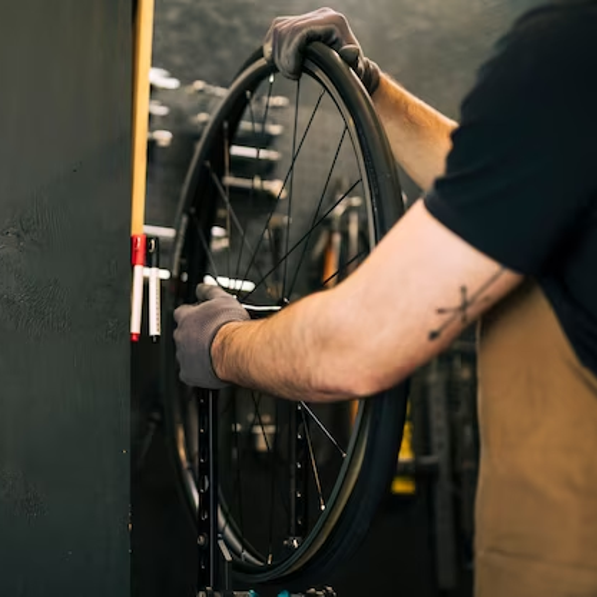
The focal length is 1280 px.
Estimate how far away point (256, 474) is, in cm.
206.4
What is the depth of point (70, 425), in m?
1.328
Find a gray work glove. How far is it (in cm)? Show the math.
Location: (311, 32)
Edges: (267, 32), (377, 65)
Apparent span = √((377 - 267)² + (65 - 32)²) = 115 px
Physical span ≈ 13.0 cm
Distance = focal length × physical span / apparent span = 1280 × 13.0 / 115 = 144.7 cm
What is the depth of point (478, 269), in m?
1.105
